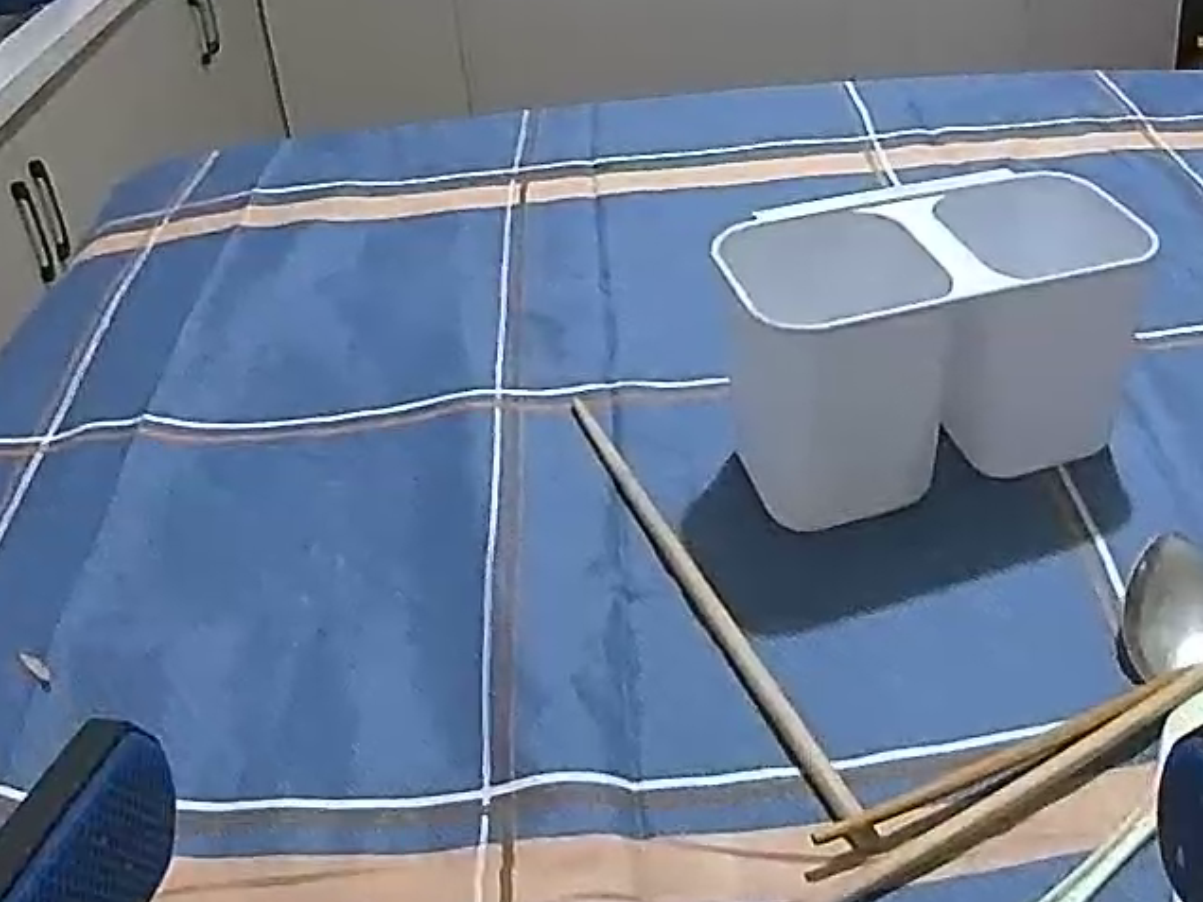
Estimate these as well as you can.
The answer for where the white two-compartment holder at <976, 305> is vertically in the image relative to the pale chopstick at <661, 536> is up.
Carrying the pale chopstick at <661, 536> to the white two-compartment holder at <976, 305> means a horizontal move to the right in the frame.
